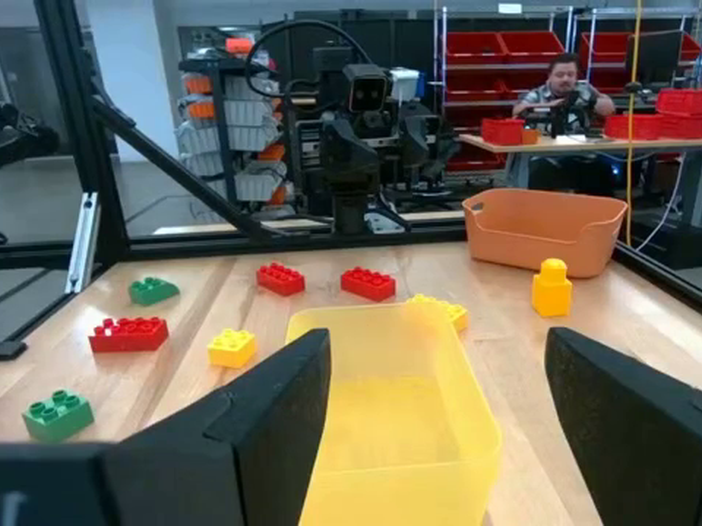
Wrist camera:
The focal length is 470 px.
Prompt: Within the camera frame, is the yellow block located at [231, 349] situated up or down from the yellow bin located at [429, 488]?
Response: up

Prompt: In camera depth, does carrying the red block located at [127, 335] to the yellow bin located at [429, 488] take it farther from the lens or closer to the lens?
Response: closer

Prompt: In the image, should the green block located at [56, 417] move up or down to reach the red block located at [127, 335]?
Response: up

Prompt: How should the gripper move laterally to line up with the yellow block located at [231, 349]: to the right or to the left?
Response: left

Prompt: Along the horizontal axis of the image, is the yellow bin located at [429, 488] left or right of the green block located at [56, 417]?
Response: right

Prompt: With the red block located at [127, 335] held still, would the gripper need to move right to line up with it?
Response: nope

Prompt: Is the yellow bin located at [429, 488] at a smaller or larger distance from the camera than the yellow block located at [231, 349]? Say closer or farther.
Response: closer

